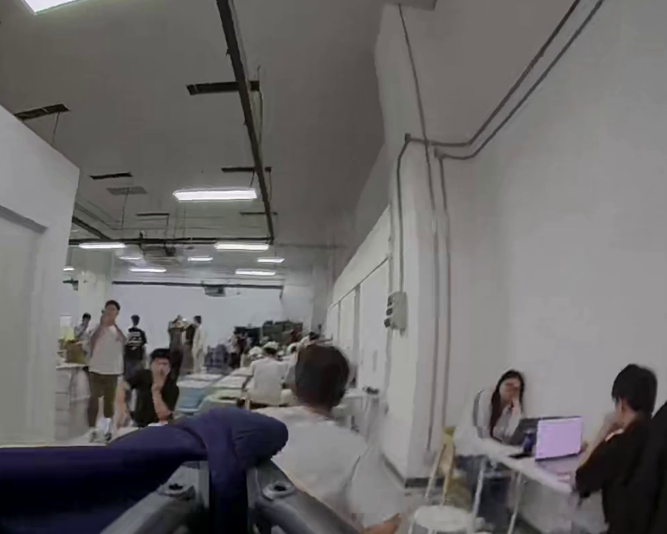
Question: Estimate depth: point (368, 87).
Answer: 599.1 cm.

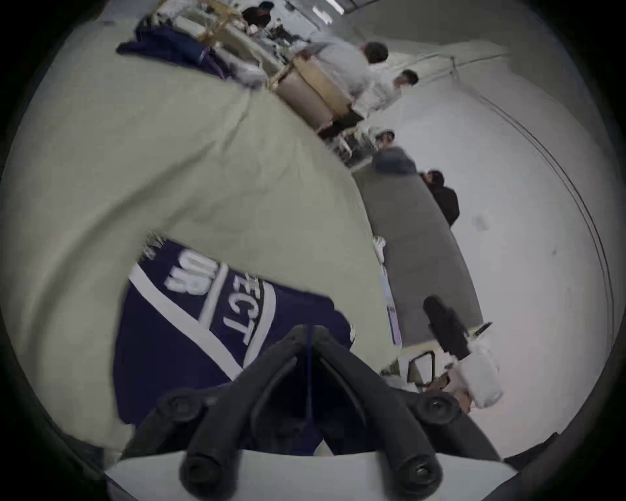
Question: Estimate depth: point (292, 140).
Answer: 50.5 cm.

